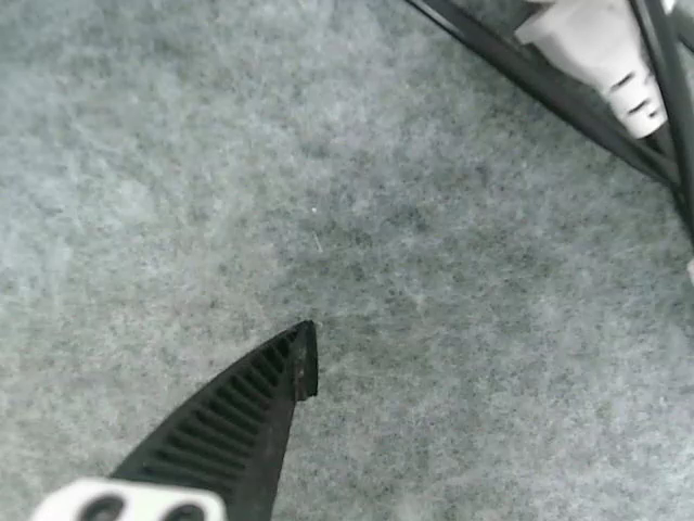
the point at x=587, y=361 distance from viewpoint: 13.3 cm
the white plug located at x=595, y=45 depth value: 10.6 cm
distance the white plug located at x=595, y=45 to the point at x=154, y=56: 9.7 cm
